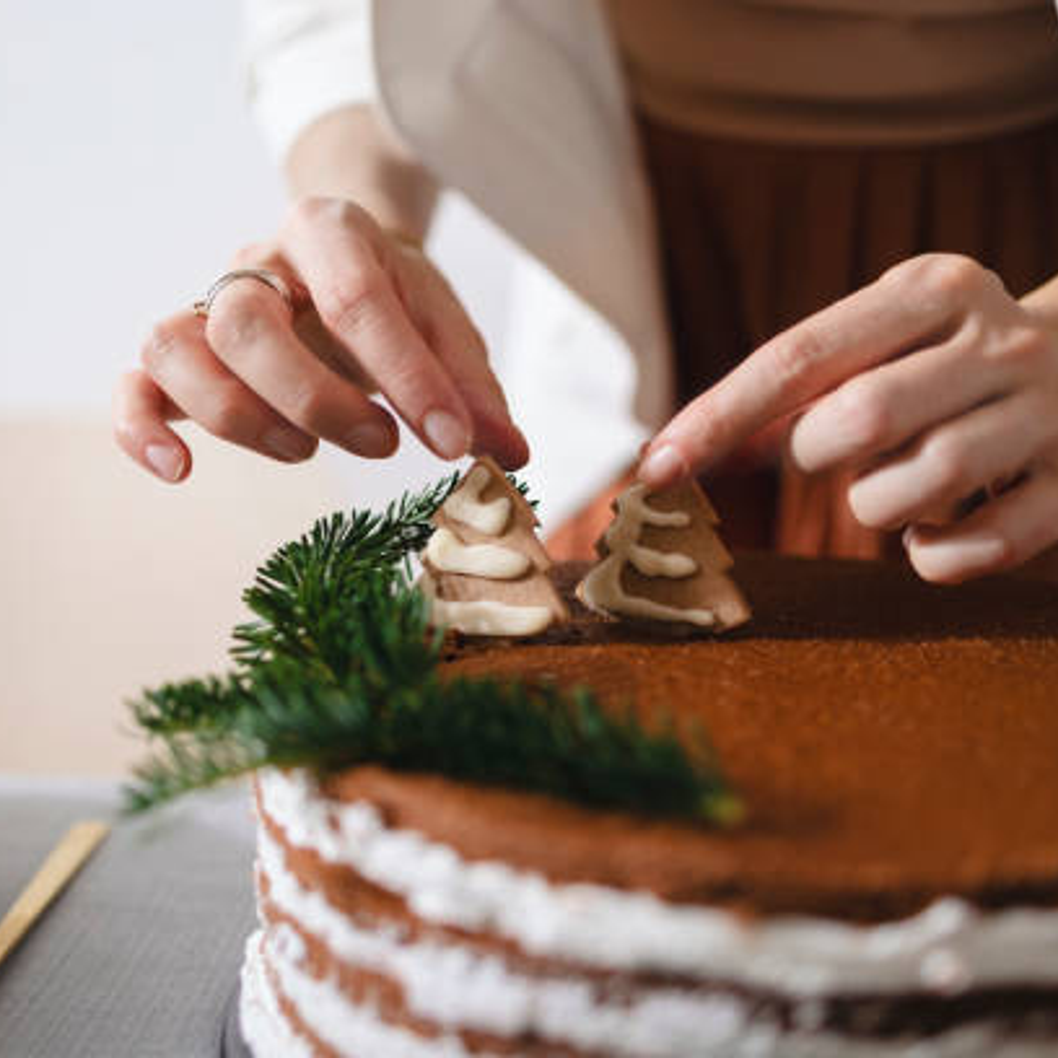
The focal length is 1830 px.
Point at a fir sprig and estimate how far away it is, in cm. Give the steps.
Location: (395, 691)
Edges: (151, 691), (717, 768)
Size in the image = √((717 − 151)² + (768 − 691)²) = 571 px
True size ≈ 11.5 cm
Depth = focal length × true size / size in the image = 1830 × 11.5 / 571 = 36.9 cm
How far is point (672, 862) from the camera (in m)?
0.334
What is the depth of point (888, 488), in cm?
42.3
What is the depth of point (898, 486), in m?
0.421
